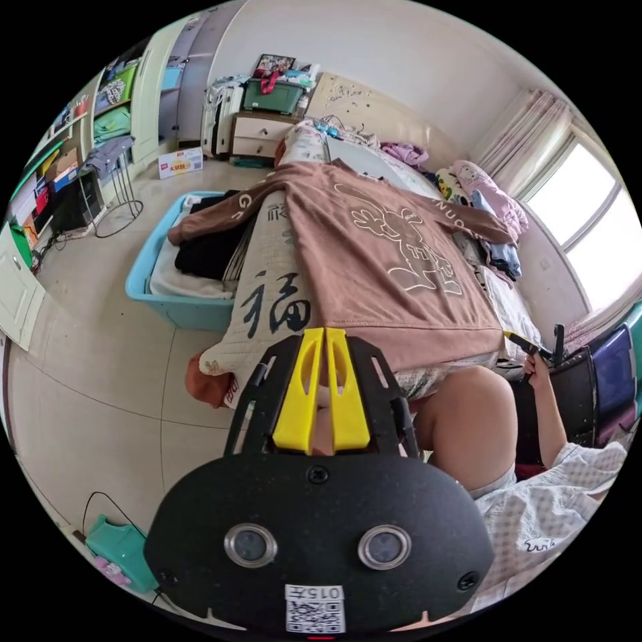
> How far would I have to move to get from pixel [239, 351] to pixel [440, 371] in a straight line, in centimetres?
About 43 centimetres.
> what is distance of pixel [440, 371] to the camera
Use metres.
About 0.38 metres.
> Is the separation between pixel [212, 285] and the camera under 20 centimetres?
No.
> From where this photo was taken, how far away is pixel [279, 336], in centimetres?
About 25 centimetres.
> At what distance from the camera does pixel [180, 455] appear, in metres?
About 0.46 metres.
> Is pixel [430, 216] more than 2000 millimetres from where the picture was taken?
No.
